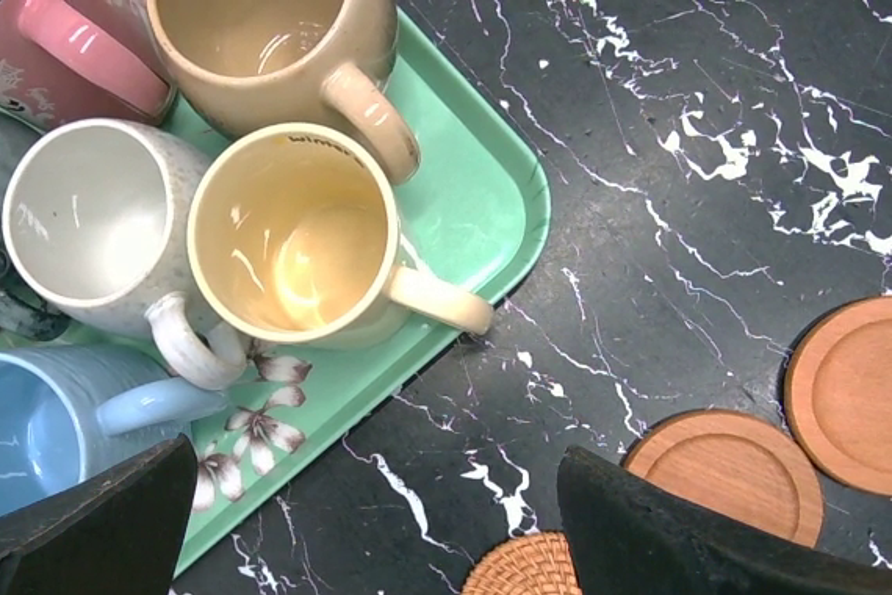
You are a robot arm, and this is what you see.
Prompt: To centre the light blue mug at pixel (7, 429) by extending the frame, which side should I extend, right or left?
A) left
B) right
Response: A) left

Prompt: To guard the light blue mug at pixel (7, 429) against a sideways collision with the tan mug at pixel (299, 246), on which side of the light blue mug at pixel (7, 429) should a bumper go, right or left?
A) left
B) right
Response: B) right

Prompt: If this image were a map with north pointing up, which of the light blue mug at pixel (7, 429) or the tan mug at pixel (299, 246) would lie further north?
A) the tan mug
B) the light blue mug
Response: A) the tan mug

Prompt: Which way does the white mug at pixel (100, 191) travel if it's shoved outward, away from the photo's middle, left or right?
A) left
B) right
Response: A) left

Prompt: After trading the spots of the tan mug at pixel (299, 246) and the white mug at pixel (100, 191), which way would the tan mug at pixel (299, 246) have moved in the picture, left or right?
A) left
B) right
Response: A) left

